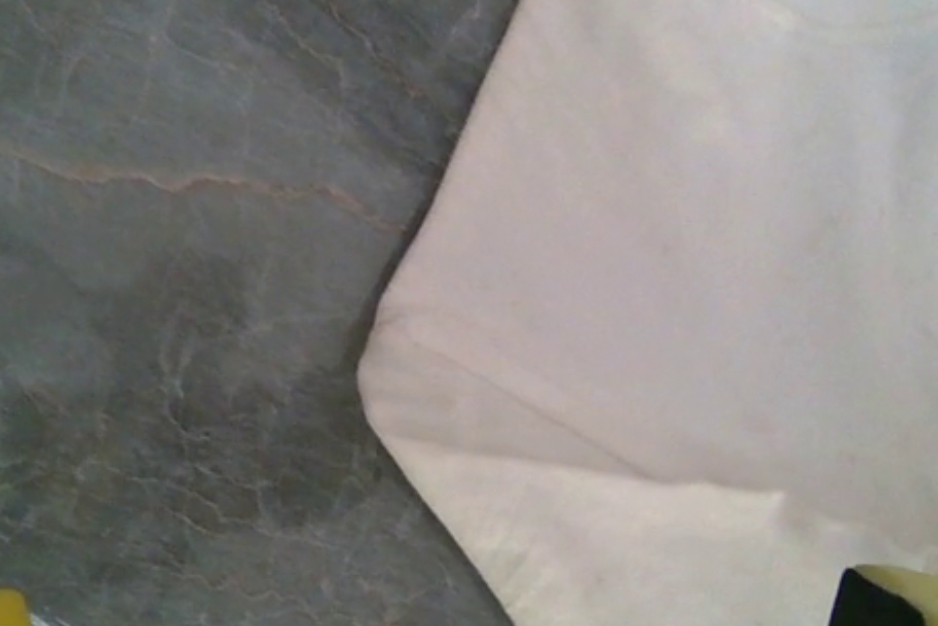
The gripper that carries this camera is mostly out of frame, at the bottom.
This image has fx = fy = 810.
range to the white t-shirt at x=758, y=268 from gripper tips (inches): 6.8
